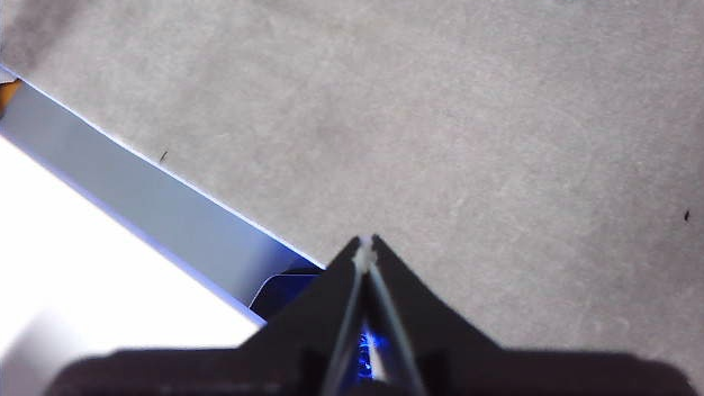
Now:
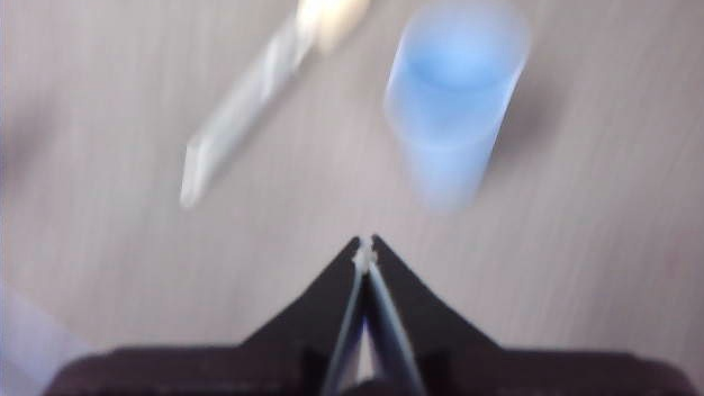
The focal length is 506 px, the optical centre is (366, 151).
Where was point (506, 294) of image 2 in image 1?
[637, 119]
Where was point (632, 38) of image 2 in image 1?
out of view
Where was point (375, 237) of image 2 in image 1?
on the gripper
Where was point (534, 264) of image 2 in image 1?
[677, 85]
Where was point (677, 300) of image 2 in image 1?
out of view
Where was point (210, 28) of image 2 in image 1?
out of view
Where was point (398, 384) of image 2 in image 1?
on the gripper
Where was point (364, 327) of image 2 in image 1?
on the gripper
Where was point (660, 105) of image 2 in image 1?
out of view
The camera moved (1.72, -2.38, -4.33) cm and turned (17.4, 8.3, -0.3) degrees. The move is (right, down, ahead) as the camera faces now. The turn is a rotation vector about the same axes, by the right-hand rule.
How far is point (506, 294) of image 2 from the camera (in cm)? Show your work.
Match in image 1: (637, 119)
Lens distortion: small
With the camera's turn undone = (637, 119) rotated by (-17.4, -8.3, 0.3) degrees = (554, 274)
Parallax in x = 554 - 506 = 48 px
Pixels from centre = 554 - 366 = 188 px
Depth = (focal length · move right - pixels from centre · move ahead) / parallax = (506 · 1.72 - 188 · (-4.33)) / 48 = (870.32 - (-814.04)) / 48 = 1684.36 / 48 = 35.1 cm
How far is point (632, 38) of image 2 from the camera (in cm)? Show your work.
Match in image 1: out of view, so can't triangulate
Estimated depth ≈ 46.7 cm
